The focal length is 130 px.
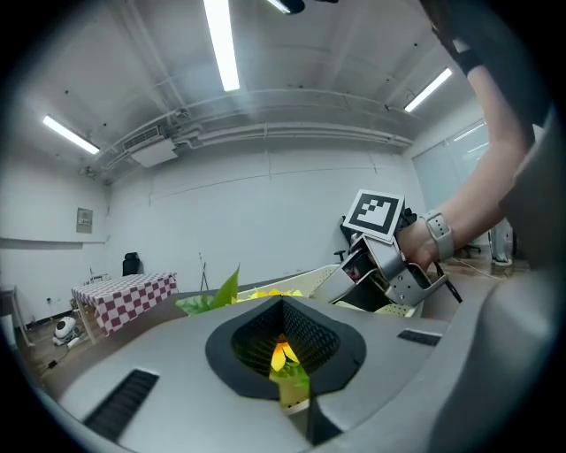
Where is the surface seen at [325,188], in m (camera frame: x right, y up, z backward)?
(0.813, 0.727, -2.415)

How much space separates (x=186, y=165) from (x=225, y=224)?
147.8 cm

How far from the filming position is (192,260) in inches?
81.15

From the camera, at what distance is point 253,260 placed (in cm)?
218.5

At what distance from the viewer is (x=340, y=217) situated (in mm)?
2403

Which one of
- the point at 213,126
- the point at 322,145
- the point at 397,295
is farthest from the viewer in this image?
the point at 322,145

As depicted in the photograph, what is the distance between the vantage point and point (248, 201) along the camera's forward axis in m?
2.25

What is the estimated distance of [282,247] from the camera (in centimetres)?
225.4

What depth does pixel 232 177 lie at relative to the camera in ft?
7.37

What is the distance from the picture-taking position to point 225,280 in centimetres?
209.9

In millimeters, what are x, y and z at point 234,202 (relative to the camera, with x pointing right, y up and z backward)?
(-834, 419, -2221)

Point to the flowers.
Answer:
(282, 357)

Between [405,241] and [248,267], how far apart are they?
2268mm

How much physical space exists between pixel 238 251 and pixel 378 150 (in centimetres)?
397.0

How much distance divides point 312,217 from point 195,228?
6.840ft

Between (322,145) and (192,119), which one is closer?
(192,119)

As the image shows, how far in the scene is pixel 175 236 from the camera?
6.745ft

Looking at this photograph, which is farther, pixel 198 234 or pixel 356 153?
pixel 356 153
